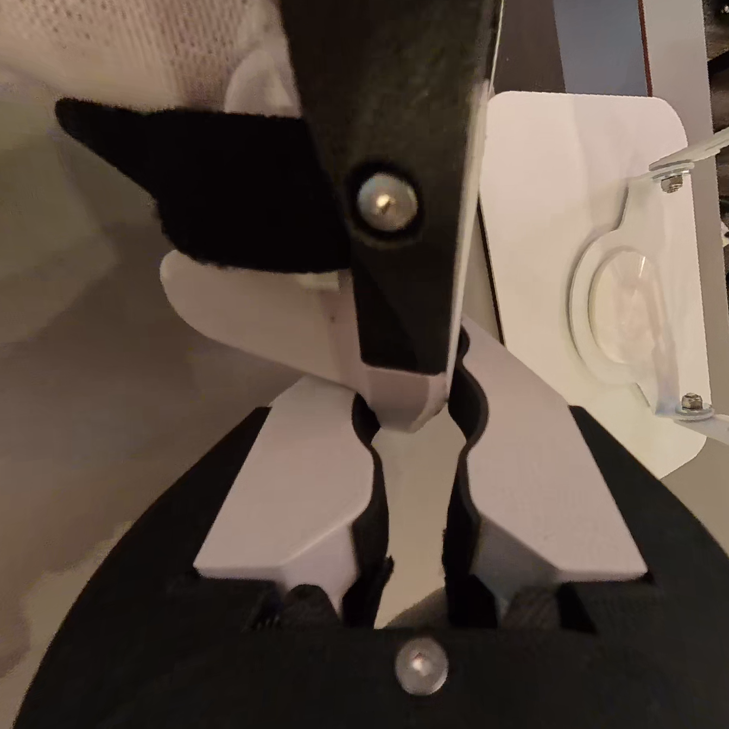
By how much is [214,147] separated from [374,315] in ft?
0.099

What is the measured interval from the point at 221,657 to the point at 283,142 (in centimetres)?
6.1

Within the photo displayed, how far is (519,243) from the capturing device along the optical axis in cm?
20.4

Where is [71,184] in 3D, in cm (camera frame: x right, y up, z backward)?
(-8.6, 5.4, -14.5)

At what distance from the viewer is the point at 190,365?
6.25 inches

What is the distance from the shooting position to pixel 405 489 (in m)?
0.192

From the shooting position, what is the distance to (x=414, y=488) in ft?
0.635

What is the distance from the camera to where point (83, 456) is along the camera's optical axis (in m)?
0.149

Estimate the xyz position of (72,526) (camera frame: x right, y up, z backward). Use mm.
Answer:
(-89, -50, -149)

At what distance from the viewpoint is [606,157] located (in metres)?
0.223

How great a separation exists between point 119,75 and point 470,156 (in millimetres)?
48

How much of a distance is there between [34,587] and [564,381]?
0.225 m

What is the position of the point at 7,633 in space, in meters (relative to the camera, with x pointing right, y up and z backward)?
(-0.103, -0.080, -0.144)

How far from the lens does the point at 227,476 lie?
0.266 feet

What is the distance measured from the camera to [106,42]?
0.192 ft

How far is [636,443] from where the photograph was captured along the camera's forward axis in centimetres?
24.4
